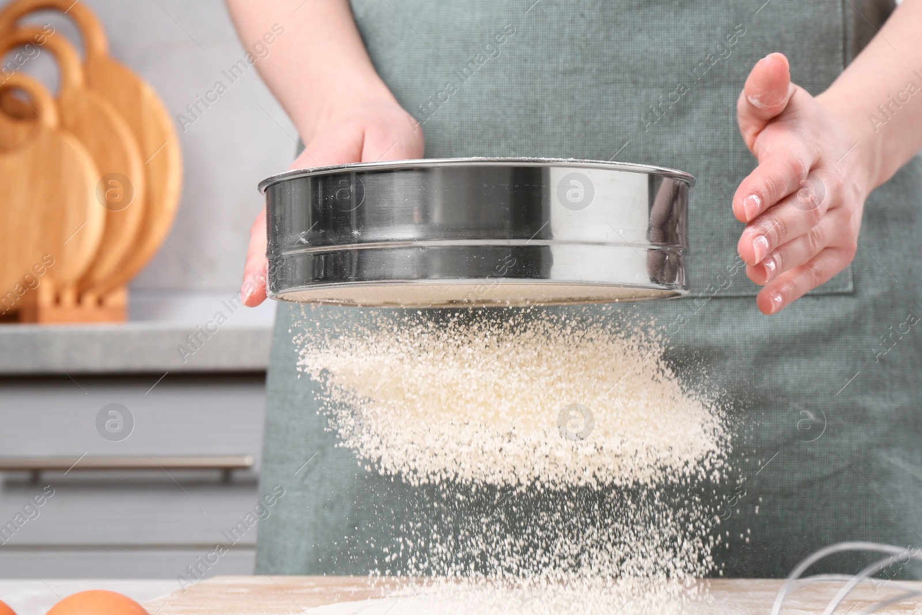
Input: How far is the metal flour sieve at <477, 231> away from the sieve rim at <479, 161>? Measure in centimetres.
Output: around 3.4 cm
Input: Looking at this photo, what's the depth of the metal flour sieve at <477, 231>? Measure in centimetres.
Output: around 61.1 cm
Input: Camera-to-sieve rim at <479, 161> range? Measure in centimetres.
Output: around 60.8 cm
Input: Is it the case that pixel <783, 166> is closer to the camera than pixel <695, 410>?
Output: yes
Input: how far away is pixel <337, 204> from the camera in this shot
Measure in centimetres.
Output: around 62.6 cm
